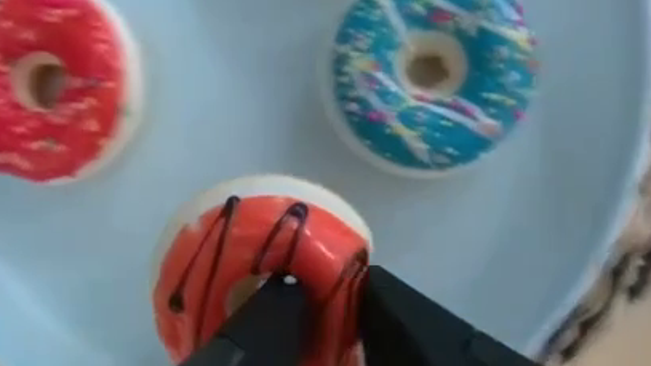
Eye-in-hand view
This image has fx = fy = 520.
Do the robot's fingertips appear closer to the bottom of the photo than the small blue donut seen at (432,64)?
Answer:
yes
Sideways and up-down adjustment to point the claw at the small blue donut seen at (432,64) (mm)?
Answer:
right: 23 mm, then up: 43 mm
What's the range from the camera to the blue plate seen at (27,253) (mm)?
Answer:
about 142 mm
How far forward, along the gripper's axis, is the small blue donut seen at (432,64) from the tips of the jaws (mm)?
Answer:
about 29 mm
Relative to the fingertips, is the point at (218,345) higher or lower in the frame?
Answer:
lower
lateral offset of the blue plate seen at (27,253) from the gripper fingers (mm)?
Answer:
left: 82 mm
